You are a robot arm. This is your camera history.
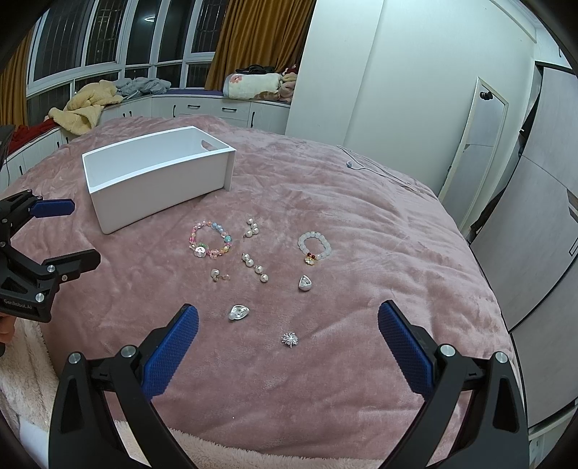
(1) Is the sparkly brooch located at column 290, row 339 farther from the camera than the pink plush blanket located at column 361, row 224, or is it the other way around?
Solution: The pink plush blanket.
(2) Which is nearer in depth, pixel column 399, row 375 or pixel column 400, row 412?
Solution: Pixel column 400, row 412.
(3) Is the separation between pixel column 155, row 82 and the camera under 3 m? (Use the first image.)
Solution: Yes.
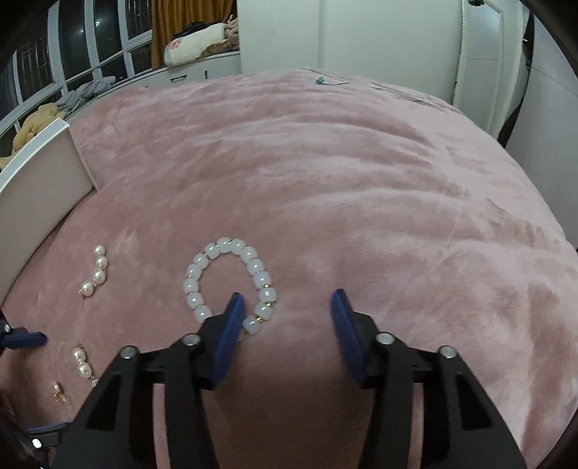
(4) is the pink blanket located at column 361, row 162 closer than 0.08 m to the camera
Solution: No.
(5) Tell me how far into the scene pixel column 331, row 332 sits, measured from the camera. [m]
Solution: 0.106 m.
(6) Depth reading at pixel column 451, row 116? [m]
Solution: 0.321 m.
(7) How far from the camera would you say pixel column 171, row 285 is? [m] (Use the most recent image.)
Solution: 0.130 m.
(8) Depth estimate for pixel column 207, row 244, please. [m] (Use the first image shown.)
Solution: 0.344 m.
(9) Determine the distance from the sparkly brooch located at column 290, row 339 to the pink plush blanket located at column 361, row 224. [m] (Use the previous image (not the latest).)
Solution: 0.308 m.
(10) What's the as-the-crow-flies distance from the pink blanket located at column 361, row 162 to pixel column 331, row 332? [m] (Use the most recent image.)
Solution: 0.158 m.
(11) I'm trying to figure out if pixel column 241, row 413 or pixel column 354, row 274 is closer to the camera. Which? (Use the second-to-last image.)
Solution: Pixel column 241, row 413.
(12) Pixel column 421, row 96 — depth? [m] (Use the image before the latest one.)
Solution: 1.019 m.
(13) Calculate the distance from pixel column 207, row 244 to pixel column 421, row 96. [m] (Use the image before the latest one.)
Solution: 1.523 m.
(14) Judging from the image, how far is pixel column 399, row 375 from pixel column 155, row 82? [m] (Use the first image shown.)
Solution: 2.523 m.
